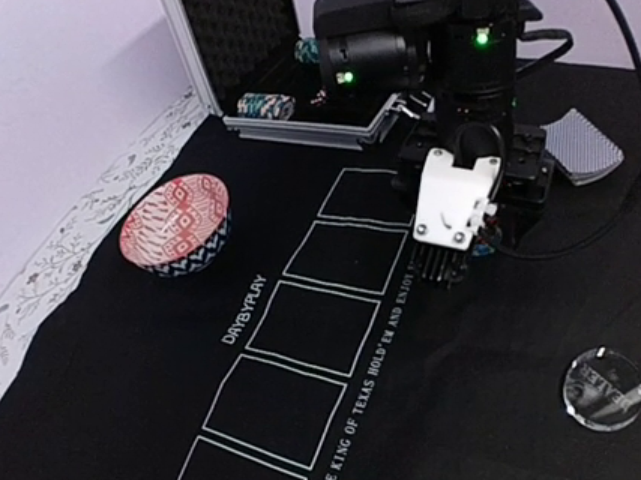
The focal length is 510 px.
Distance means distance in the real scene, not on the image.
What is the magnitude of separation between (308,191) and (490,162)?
23.8 centimetres

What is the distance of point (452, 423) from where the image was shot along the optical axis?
32.5 cm

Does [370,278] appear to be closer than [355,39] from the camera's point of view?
No

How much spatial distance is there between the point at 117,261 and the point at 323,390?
291mm

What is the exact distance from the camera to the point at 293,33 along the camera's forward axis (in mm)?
713

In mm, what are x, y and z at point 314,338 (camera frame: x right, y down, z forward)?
(-5, 79, 405)

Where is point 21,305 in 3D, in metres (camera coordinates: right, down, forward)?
(-0.362, 0.075, 0.544)

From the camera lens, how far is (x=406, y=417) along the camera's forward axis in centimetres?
33.8

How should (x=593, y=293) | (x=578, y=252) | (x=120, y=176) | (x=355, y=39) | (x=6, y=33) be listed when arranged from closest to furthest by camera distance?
(x=355, y=39) → (x=593, y=293) → (x=578, y=252) → (x=6, y=33) → (x=120, y=176)

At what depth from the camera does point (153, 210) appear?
0.513 metres

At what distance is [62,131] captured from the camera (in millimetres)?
613

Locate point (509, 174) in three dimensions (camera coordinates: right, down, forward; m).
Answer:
(0.128, -0.045, 0.329)

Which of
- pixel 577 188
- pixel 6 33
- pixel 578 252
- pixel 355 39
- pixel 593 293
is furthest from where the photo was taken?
pixel 6 33

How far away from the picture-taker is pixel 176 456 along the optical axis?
361 mm

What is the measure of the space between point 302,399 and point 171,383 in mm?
119

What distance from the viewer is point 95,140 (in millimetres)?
661

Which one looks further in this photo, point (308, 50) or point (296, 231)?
point (308, 50)

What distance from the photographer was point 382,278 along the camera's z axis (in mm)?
426

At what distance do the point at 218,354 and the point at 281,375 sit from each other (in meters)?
0.063

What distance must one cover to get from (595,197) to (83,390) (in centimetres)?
50.5

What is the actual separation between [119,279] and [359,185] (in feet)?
0.887

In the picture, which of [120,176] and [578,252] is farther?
[120,176]

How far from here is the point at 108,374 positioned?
1.422 feet
